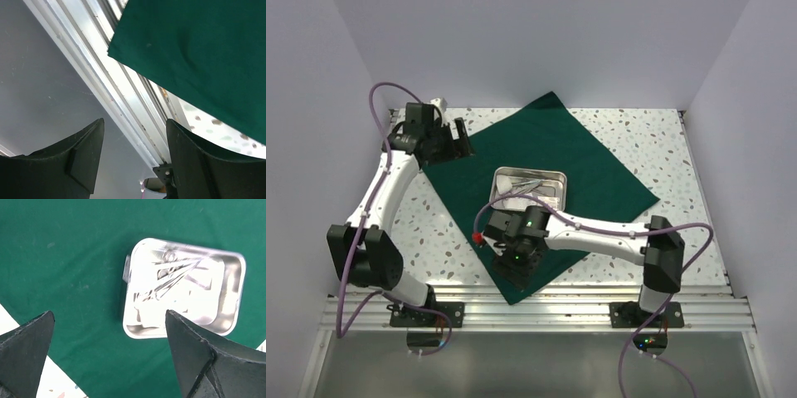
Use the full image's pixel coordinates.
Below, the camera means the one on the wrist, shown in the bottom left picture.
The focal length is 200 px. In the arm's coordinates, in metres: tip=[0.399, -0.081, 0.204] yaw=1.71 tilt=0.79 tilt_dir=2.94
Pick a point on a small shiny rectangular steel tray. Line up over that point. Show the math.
Small shiny rectangular steel tray: at (232, 293)
Spot straight below the gripper: (76, 282)
Error right in the image ≈ 0.306 m
Error up in the image ≈ -0.033 m
Image right, in the arm's axes = (cos(yaw), sin(yaw)) = (cos(1.71), sin(1.71)) = (-0.139, 0.990)
Image up, in the arm's axes = (-sin(yaw), cos(yaw)) = (-0.990, -0.139)
Move = error right × image right + error up × image up = 0.306 × (-0.139, 0.990) + (-0.033) × (-0.990, -0.139) = (-0.010, 0.308) m
Goal = tip + move = (0.399, -0.081) + (-0.010, 0.308) = (0.389, 0.227) m
Length of the move = √((-0.010)² + 0.308²) = 0.308 m
Lined up before the move (within 0.02 m)? 0.308 ≥ 0.02, so no
